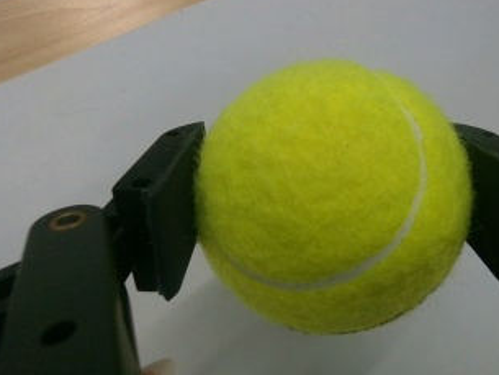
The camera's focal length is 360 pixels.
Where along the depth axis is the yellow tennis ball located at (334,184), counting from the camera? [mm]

72

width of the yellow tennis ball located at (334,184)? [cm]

6.7

